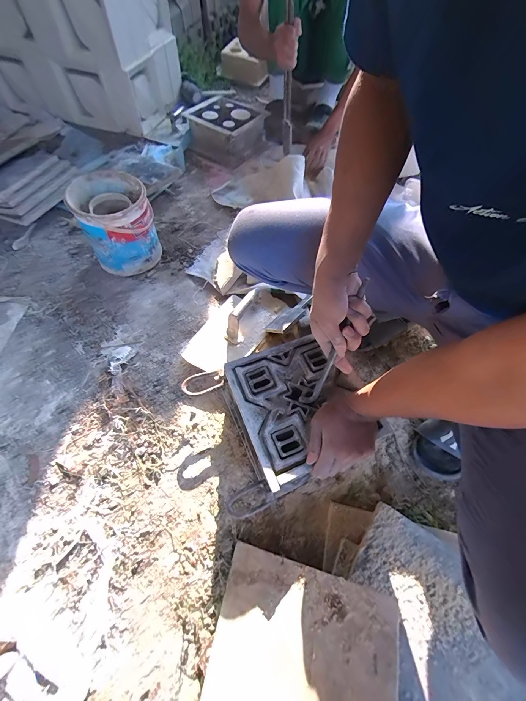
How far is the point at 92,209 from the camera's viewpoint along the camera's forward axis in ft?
2.29

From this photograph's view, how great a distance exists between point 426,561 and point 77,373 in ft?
2.48

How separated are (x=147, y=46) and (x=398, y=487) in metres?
1.81

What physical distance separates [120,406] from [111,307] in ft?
0.94

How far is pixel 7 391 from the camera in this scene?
2.029 ft

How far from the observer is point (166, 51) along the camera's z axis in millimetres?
1239

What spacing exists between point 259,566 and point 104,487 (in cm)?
31.5

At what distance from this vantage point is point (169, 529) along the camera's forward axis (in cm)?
50.7

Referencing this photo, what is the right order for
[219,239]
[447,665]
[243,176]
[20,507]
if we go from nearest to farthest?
[447,665], [20,507], [219,239], [243,176]

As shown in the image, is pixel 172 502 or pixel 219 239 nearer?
pixel 172 502

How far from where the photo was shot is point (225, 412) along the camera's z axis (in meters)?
0.61

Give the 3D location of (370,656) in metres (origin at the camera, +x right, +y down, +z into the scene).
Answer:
(0.135, 0.384, 0.357)

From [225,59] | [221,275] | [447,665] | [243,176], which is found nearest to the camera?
[447,665]

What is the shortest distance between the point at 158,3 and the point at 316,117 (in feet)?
2.75

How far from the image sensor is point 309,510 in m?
0.53

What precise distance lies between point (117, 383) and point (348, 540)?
534 mm

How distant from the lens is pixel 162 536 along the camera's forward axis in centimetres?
50.3

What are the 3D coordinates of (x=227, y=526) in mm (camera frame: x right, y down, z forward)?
(-64, 319, 513)

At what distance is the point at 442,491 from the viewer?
56.3 cm

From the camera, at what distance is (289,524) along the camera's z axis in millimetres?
520

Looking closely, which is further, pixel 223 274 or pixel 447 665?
pixel 223 274

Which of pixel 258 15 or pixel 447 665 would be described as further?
pixel 258 15

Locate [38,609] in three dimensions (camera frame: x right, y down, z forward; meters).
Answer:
(-0.348, 0.402, 0.440)
